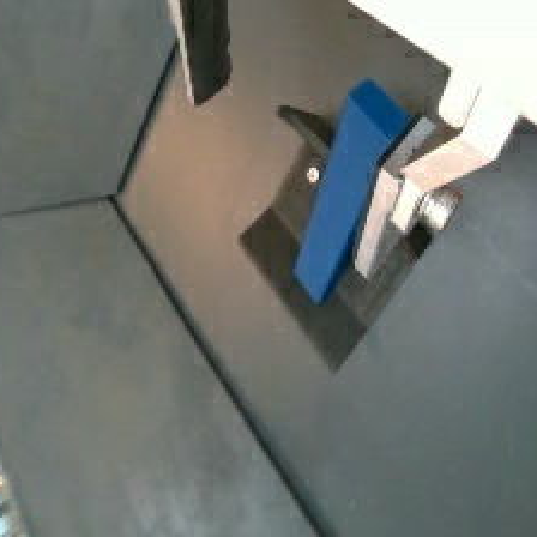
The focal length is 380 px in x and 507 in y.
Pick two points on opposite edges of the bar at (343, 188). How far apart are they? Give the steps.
Actual size ≈ 14.8 cm
Edge pixels: (301, 284), (385, 93)
Size in pixels = √((385 - 301)² + (284 - 93)²) = 209 px
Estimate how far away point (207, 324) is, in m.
0.413
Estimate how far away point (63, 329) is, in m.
0.414
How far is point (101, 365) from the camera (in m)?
0.401
